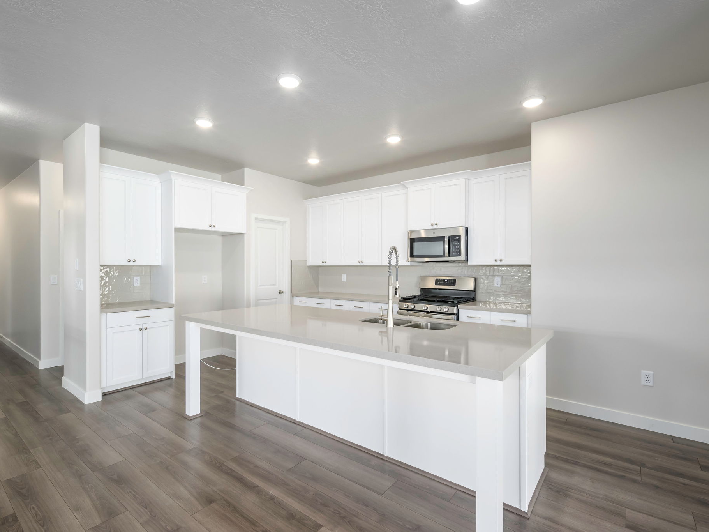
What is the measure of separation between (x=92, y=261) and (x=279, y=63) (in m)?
2.57

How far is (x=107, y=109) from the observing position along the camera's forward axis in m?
2.99

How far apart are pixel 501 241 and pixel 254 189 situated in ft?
10.5

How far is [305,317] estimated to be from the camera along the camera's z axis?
9.29 feet

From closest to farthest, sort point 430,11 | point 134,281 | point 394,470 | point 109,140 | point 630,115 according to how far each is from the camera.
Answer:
point 430,11, point 394,470, point 630,115, point 109,140, point 134,281

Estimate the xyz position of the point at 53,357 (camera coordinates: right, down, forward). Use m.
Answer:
(-3.84, 1.17, 4.59)

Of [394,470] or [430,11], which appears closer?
[430,11]

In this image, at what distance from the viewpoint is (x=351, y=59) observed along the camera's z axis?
7.69 ft

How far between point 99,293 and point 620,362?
461 centimetres

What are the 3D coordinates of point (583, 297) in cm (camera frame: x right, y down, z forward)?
(192, 27, 319)

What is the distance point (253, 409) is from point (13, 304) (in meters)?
4.87

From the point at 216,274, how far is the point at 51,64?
3250 mm

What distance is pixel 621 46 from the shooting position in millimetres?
2233

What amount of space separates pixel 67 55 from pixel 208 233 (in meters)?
2.92

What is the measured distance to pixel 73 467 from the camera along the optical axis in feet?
7.48

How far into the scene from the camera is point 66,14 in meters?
1.85

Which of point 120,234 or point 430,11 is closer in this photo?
point 430,11

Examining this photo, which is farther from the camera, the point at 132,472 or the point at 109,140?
the point at 109,140

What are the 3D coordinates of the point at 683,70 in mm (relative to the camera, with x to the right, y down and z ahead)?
(2186, -1304, 2548)

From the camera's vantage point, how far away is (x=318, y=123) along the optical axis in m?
3.38

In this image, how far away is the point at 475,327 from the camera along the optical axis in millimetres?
2449

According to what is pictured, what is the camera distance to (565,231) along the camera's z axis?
3.26m

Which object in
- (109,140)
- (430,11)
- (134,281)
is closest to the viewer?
(430,11)
